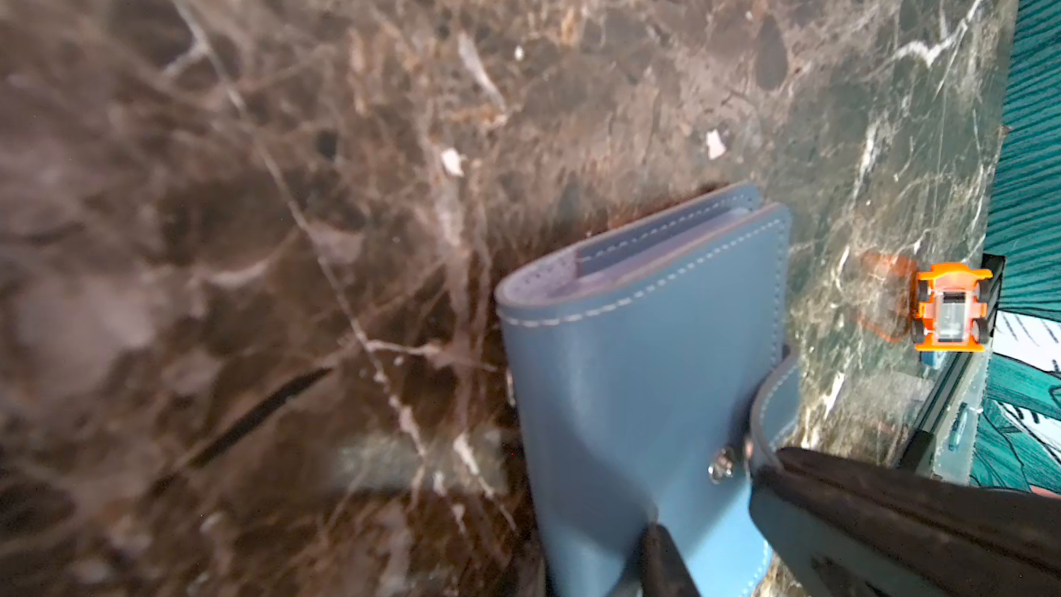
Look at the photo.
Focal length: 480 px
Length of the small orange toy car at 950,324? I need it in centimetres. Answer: I'd put the small orange toy car at 950,324 at 4.4 centimetres.
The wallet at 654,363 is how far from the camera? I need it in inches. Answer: I'd say 3.2 inches.
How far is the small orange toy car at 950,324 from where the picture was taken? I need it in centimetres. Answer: Close to 24.2 centimetres.
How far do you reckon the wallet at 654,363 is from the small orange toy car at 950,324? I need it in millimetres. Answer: Roughly 236 millimetres in a straight line.
